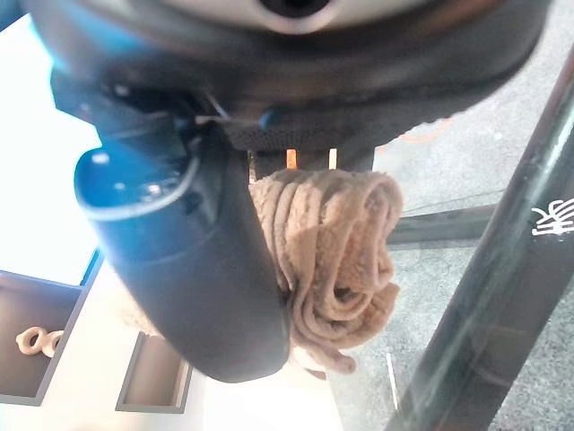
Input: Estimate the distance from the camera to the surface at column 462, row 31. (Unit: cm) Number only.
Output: 4.3
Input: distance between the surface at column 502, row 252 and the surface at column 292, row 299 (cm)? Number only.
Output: 20.5
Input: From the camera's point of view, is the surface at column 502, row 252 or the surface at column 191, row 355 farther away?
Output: surface at column 502, row 252
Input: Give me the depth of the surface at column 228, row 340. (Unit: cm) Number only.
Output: 7.4
